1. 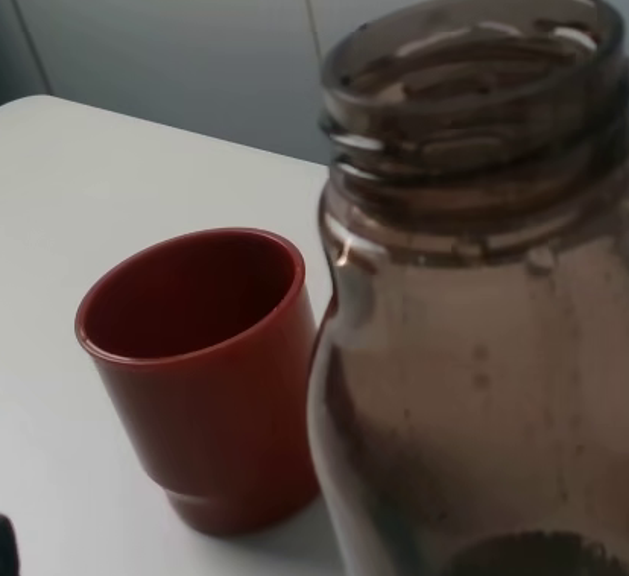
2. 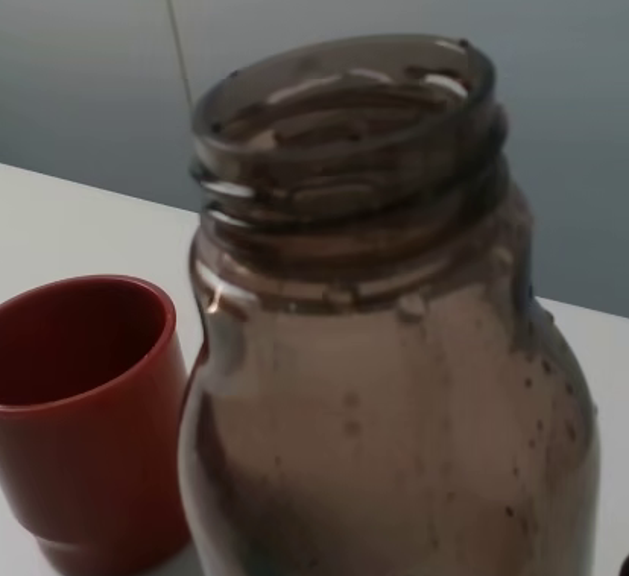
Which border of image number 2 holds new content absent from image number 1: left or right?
right
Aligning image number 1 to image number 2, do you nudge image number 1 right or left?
left
